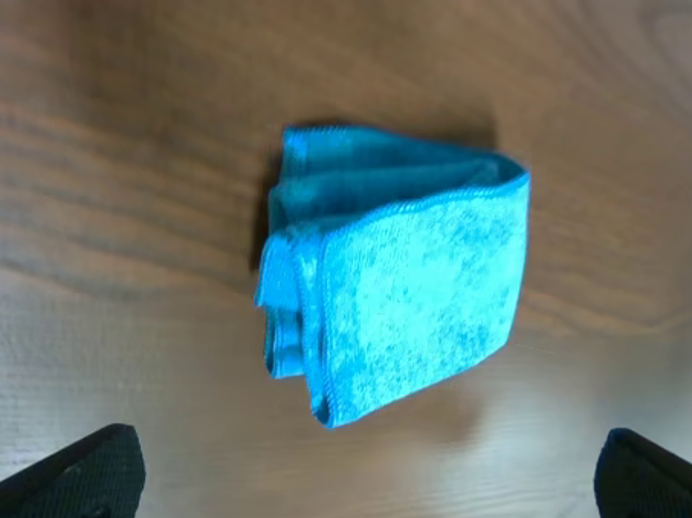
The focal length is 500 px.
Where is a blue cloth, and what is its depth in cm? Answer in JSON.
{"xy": [396, 251], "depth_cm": 22.7}
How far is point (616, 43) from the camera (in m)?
0.348
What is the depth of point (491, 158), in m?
0.291
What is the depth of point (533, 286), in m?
0.372
